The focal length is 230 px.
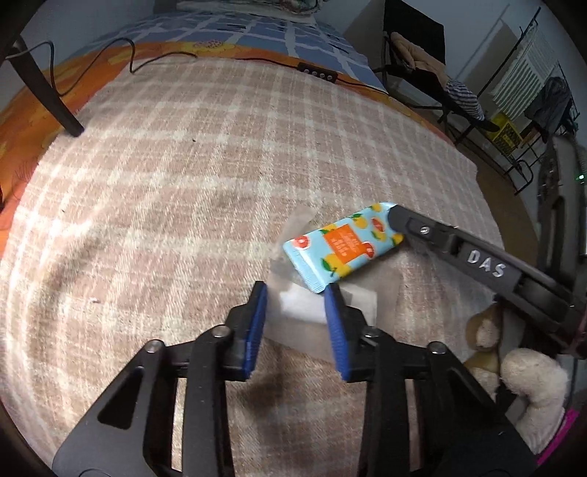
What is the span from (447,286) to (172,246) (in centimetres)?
22.7

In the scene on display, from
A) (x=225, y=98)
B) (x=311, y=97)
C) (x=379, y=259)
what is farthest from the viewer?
(x=311, y=97)

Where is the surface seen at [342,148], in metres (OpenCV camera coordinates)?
(0.047, -0.082, 0.209)

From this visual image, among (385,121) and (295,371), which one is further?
(385,121)

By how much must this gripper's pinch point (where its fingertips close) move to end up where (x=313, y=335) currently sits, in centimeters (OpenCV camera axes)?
(1.1, 2.3, -1.4)

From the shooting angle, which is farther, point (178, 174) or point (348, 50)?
point (348, 50)

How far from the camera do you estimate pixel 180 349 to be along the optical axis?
0.229 feet

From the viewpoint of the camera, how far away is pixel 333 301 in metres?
0.10

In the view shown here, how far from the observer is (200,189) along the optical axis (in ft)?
0.46

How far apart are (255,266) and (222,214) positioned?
1.53 inches

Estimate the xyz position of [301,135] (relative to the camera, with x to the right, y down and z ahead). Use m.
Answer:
(0.006, -0.090, 0.198)

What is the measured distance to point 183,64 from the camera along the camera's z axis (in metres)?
0.20

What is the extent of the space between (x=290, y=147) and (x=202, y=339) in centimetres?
16.2

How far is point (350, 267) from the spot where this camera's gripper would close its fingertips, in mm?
37

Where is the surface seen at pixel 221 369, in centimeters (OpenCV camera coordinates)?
(-2.4, 4.5, 6.1)

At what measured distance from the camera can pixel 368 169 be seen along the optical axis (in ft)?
0.68

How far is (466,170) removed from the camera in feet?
1.12

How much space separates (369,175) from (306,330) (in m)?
0.15

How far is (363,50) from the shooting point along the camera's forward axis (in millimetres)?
1148

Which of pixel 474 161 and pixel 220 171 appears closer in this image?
pixel 220 171

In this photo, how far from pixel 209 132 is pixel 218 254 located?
0.11 metres

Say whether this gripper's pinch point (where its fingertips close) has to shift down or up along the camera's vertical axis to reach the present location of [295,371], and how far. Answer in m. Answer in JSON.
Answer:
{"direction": "down", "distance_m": 0.041}

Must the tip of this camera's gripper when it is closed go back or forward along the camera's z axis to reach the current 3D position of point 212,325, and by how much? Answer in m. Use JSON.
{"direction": "back", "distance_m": 0.025}

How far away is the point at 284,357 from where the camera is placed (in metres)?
0.11

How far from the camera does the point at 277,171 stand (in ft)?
0.55

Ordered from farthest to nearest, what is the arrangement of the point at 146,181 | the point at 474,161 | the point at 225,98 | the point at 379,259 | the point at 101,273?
1. the point at 474,161
2. the point at 225,98
3. the point at 379,259
4. the point at 146,181
5. the point at 101,273

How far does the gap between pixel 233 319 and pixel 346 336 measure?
4.6 cm
